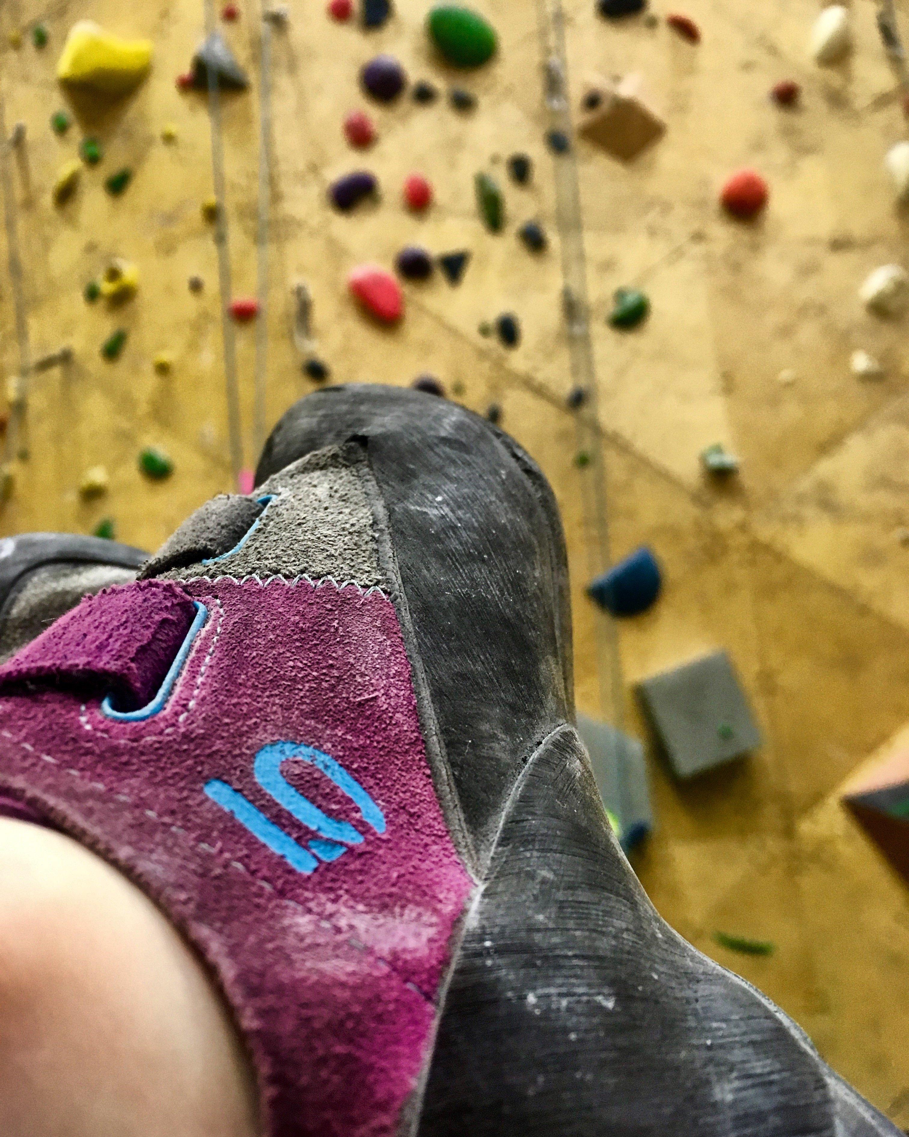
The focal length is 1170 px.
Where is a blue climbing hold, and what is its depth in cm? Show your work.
Pixel: (628, 584)
Opposite edges: (600, 605), (658, 564)
Span in the image = √((658 − 600)² + (605 − 564)²) = 71 px
Physical span ≈ 24.8 cm
Depth = focal length × physical span ÷ span in the image = 1170 × 24.8 ÷ 71 = 408.7 cm
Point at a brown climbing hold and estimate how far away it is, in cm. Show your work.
Pixel: (618, 116)
Opposite edges: (585, 83), (648, 146)
Span in the image = √((648 − 585)² + (146 − 83)²) = 89 px
Physical span ≈ 32.6 cm
Depth = focal length × physical span ÷ span in the image = 1170 × 32.6 ÷ 89 = 428.6 cm
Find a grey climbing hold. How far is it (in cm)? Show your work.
Pixel: (619, 778)
Opposite edges: (594, 719), (642, 839)
Span in the image = √((642 − 594)² + (839 − 719)²) = 129 px
Physical span ≈ 44.2 cm
Depth = focal length × physical span ÷ span in the image = 1170 × 44.2 ÷ 129 = 400.9 cm
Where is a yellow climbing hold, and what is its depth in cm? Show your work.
Pixel: (102, 59)
Opposite edges: (62, 51), (148, 68)
Span in the image = √((148 − 62)² + (68 − 51)²) = 88 px
Physical span ≈ 35.4 cm
Depth = focal length × physical span ÷ span in the image = 1170 × 35.4 ÷ 88 = 470.7 cm
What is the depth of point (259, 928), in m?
2.391
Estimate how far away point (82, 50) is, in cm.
475.2
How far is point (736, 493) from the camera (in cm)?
412.7
